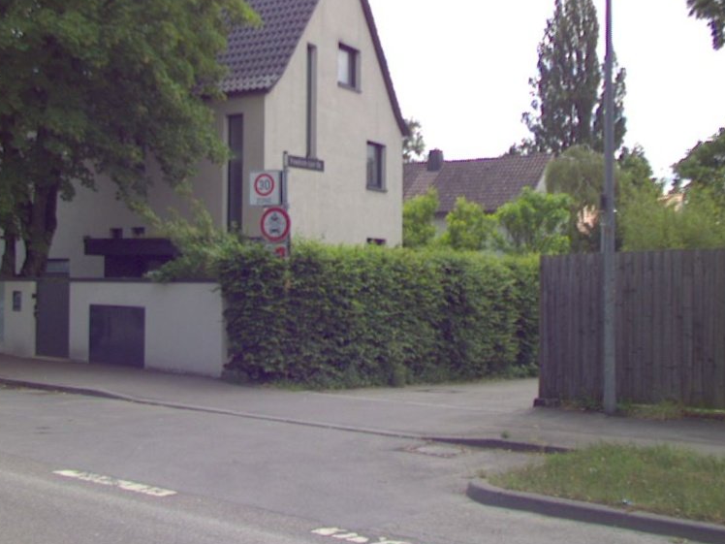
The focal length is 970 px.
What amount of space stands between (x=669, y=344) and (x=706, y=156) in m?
70.0

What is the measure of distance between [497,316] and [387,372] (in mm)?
5271

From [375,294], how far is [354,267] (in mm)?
988

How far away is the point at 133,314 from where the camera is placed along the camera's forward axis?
1745 cm

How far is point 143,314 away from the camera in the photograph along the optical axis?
56.7ft

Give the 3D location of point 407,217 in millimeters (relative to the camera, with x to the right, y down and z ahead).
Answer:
(1472, -1728, 31964)

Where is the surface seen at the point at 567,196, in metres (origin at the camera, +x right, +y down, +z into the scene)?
(8.25, -2.99, 39.51)

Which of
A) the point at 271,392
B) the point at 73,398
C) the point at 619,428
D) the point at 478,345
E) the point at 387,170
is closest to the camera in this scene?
the point at 619,428

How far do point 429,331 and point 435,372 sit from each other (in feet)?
2.94

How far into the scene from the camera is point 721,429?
10498mm

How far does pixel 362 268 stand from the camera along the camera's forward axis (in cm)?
1791

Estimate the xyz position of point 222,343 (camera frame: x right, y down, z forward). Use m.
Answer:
(-2.34, 1.16, 15.98)

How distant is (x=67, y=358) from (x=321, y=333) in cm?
555

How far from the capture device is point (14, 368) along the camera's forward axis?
18.5 meters

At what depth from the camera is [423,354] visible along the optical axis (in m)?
19.9

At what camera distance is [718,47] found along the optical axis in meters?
10.00

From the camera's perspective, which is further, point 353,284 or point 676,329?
point 353,284

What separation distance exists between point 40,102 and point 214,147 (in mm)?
3734

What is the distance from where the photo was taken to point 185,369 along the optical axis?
16.5 m

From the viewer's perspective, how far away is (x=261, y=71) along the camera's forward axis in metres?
24.7

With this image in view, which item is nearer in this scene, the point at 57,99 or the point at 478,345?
the point at 57,99

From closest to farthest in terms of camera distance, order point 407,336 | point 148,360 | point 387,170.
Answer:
point 148,360 < point 407,336 < point 387,170
